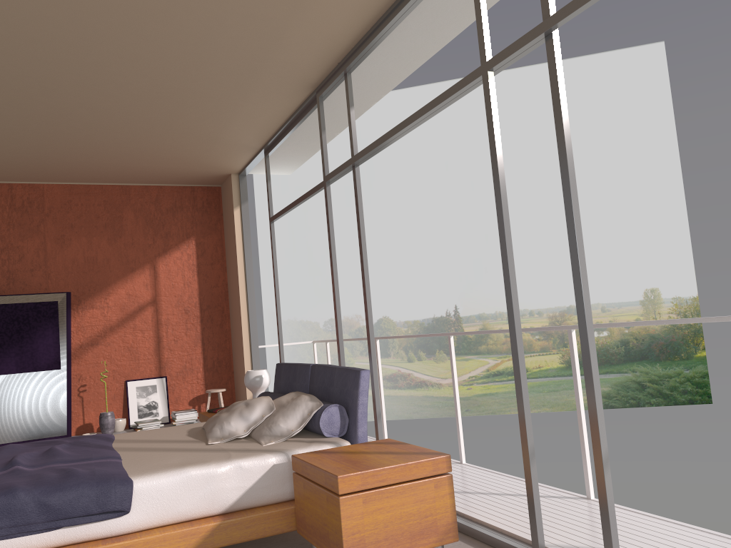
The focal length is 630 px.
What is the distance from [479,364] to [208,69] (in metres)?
20.0

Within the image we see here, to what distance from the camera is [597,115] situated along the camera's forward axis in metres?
22.8

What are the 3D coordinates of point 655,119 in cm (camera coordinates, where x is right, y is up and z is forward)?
(1021, 544, 2227)

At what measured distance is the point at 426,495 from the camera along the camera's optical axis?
9.26ft

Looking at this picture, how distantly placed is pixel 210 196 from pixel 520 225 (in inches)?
671

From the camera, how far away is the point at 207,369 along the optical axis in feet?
25.4

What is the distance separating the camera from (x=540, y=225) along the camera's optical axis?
23.1 metres

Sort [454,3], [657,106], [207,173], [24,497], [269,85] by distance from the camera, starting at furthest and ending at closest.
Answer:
[657,106] → [207,173] → [269,85] → [454,3] → [24,497]

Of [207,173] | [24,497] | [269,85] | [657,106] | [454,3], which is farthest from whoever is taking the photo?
[657,106]

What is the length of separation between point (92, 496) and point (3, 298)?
15.0ft

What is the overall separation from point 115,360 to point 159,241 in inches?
59.0

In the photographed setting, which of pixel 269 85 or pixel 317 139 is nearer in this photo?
pixel 269 85

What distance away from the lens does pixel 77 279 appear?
7267mm

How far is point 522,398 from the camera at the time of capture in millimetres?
2974

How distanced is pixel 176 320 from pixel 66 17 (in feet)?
14.7

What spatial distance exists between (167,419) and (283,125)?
3.74 metres

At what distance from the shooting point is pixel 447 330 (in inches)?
932

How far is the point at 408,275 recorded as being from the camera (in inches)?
952

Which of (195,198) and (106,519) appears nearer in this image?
(106,519)

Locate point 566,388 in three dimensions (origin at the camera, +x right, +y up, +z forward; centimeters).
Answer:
(713, -407, 2247)

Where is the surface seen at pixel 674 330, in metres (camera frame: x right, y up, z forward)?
(10.58, -1.92, 21.70)

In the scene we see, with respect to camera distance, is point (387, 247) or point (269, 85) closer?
point (269, 85)

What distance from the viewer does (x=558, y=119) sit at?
108 inches
